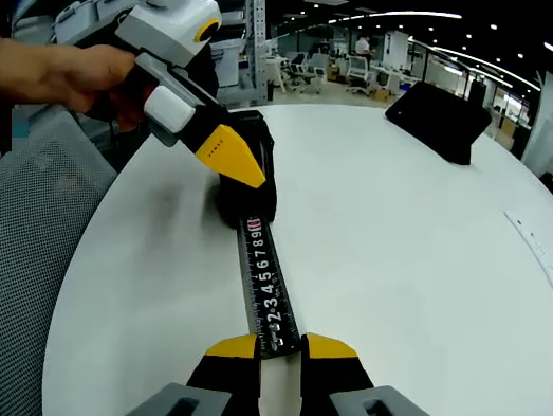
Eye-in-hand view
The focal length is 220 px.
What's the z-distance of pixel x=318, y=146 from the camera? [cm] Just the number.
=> 32.1
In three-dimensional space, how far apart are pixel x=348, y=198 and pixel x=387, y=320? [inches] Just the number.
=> 5.2
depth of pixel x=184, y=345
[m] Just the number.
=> 0.117
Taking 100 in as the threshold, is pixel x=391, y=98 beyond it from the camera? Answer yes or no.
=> yes
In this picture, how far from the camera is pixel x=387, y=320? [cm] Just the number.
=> 12.7
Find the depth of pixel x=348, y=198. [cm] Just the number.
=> 22.7
